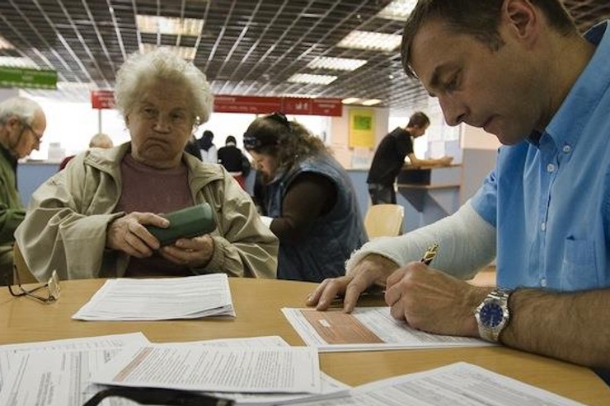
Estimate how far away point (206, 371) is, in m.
0.721
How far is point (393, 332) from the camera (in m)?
0.957
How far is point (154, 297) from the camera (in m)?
1.154
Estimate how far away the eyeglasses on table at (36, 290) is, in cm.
121.3
